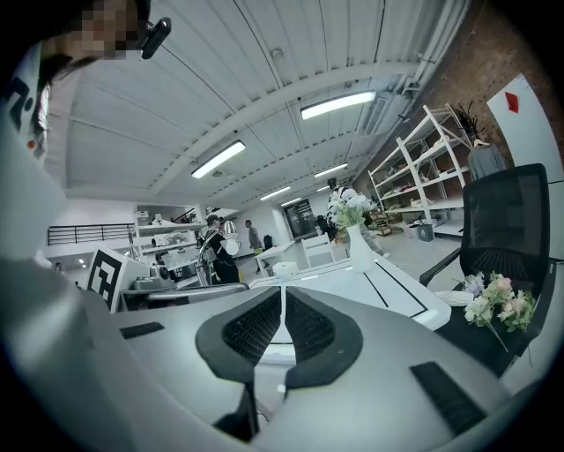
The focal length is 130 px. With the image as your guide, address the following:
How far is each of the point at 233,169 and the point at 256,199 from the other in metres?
1.814

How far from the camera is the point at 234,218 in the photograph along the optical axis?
17.152 ft

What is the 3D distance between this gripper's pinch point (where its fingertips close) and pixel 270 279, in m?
0.785

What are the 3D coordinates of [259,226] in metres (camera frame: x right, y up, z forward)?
(-0.889, -0.228, 4.976)

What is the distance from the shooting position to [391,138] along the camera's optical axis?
2589 mm

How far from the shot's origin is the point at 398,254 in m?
1.876

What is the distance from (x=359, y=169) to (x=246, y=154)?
15.808 feet

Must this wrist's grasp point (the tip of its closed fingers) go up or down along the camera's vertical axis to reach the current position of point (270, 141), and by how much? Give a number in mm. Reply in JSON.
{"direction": "up", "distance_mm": 1736}

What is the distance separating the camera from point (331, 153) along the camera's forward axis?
3.867m

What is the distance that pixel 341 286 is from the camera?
46.8 cm

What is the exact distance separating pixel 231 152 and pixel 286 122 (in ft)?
3.853

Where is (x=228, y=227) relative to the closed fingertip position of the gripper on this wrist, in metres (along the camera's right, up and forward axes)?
(-0.200, 0.027, 0.381)

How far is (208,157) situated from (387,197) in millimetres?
4539

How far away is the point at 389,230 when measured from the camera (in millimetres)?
3104

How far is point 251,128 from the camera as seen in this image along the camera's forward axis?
2.054m

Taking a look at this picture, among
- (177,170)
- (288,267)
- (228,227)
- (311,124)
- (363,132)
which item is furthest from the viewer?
(363,132)

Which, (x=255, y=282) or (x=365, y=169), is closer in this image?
(x=255, y=282)

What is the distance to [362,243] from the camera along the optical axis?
0.504m

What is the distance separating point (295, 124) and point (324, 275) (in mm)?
2709

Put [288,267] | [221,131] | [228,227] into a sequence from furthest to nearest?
[221,131] > [288,267] > [228,227]

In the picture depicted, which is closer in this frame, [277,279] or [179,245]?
[277,279]

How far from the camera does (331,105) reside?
1508mm

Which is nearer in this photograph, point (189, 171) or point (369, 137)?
point (189, 171)

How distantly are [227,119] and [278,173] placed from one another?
270.6 centimetres

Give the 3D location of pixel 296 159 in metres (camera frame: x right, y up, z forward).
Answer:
(0.388, 1.762, 3.651)

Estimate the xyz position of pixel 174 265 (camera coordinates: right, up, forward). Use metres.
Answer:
(-2.212, -0.919, 2.219)

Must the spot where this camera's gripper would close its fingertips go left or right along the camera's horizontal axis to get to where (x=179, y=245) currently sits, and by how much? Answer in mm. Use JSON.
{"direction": "left", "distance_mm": 2186}
